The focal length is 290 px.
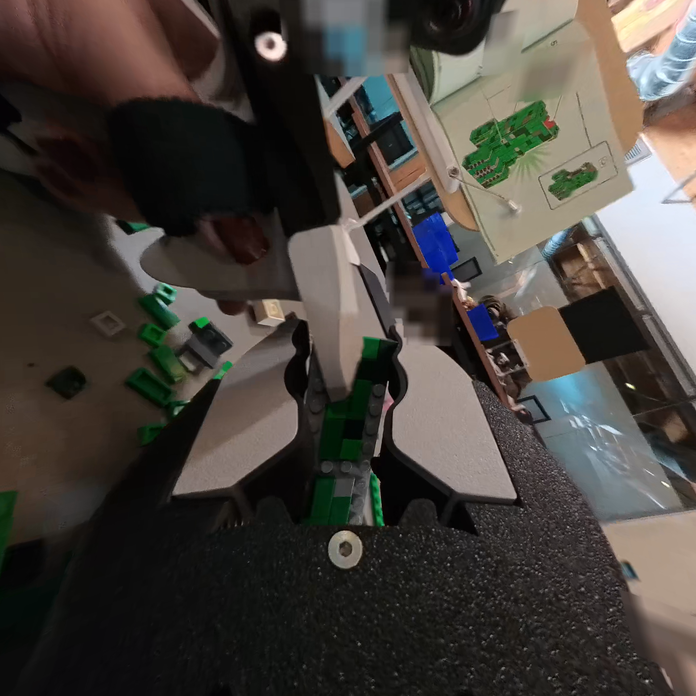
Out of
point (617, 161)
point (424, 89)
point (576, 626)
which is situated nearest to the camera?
point (576, 626)

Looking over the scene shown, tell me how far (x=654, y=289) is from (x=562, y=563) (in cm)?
419.0

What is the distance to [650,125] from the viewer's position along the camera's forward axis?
2.90 meters

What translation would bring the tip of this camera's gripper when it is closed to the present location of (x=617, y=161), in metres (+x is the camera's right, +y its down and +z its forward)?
(0.313, -0.206, 0.196)

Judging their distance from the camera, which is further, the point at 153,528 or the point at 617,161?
the point at 617,161

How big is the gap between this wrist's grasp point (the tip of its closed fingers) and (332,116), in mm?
649

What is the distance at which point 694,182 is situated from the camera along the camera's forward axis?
2732mm

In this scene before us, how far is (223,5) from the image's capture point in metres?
0.06

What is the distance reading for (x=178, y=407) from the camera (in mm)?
119

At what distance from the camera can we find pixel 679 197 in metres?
2.80

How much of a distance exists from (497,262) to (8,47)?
0.40 meters

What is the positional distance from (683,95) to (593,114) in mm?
4300

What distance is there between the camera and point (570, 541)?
5.4 centimetres

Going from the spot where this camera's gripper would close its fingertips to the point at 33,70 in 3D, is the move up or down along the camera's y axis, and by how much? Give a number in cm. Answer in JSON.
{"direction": "up", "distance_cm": 5.3}

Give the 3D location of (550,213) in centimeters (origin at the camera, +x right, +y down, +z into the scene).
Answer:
(24.3, -16.1, 35.0)

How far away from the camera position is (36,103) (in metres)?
0.08

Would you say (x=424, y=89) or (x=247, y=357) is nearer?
(x=247, y=357)

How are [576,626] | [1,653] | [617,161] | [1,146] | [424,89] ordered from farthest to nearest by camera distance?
[617,161], [424,89], [1,146], [1,653], [576,626]

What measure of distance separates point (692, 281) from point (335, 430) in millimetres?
4277

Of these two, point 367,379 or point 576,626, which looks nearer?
point 576,626

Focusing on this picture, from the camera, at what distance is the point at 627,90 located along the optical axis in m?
0.33

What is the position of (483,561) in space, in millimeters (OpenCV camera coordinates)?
(22, 35, 48)

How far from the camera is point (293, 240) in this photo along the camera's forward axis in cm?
7.5

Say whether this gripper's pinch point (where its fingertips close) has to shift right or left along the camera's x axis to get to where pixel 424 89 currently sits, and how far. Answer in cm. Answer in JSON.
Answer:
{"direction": "right", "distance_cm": 8.3}

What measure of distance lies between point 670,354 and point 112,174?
433.2 centimetres

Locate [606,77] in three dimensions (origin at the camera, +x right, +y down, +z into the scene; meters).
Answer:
(0.286, -0.299, 0.323)

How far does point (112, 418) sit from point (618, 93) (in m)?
0.54
